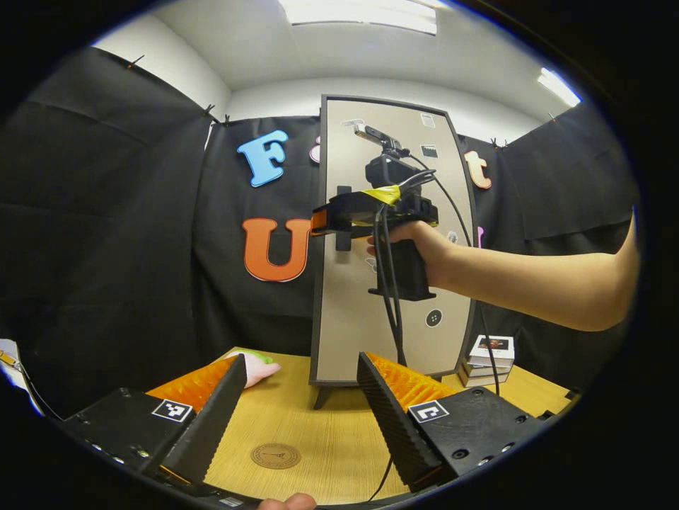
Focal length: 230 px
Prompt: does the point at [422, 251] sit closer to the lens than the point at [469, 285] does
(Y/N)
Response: N.

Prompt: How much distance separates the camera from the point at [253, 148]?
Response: Approx. 924 millimeters.

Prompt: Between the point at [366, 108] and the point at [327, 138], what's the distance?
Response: Approx. 165 millimeters.

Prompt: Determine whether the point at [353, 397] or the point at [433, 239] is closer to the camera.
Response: The point at [433, 239].

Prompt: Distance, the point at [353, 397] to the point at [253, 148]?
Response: Approx. 1198 millimeters.

